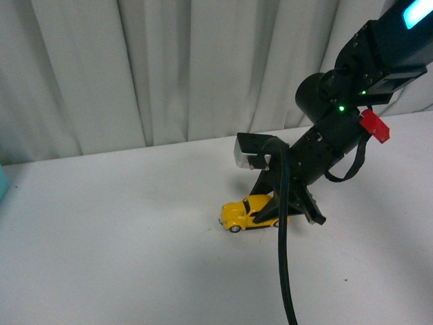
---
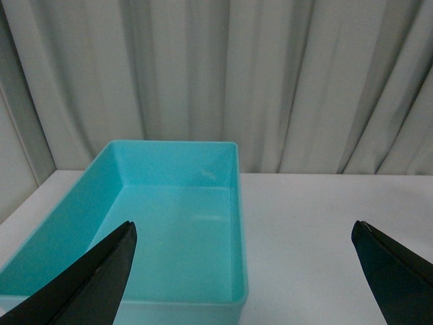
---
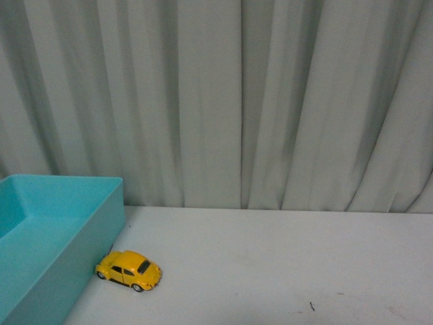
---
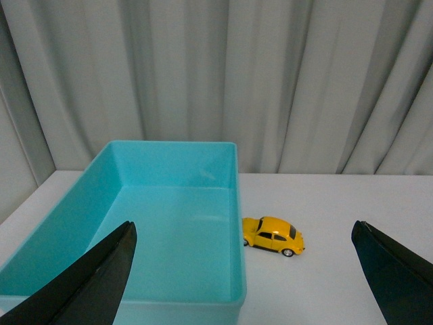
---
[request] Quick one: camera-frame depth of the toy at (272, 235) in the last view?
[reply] 39.9 centimetres.
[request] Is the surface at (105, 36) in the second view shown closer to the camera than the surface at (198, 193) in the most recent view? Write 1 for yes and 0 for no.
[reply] 1
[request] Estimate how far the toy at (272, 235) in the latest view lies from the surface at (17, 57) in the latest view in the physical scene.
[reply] 53.7 centimetres.
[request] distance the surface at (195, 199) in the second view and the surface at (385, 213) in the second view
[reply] 35.9 centimetres.
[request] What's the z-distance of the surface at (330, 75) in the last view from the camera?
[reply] 46.7 centimetres.
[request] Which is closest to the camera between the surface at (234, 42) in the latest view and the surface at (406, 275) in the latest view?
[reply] The surface at (406, 275) in the latest view.
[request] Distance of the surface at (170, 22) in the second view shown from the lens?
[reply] 42.9 centimetres.
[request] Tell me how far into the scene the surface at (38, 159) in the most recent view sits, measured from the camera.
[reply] 54.8 centimetres.
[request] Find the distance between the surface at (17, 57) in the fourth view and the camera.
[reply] 47.9 centimetres.
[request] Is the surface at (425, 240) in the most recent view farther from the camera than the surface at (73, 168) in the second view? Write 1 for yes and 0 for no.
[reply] 0
